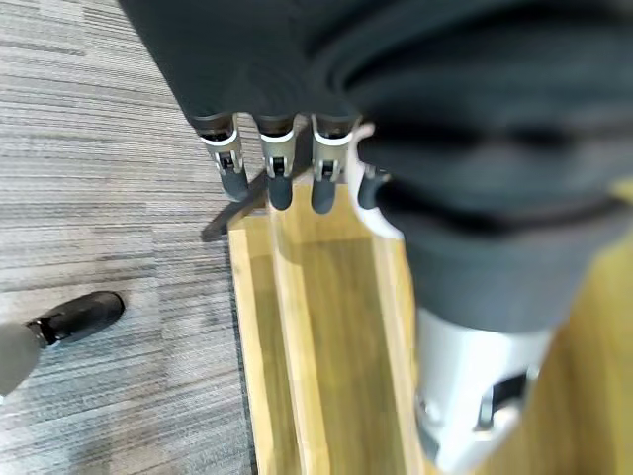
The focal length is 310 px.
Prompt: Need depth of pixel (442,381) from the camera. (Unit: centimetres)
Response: 6.6 cm

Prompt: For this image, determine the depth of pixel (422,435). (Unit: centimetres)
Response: 7.2 cm

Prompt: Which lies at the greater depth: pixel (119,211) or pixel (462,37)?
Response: pixel (119,211)

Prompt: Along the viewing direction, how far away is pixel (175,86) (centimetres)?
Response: 6.5 cm

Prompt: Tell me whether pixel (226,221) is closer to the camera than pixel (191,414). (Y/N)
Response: Y

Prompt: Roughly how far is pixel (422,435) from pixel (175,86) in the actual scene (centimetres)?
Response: 9.5 cm

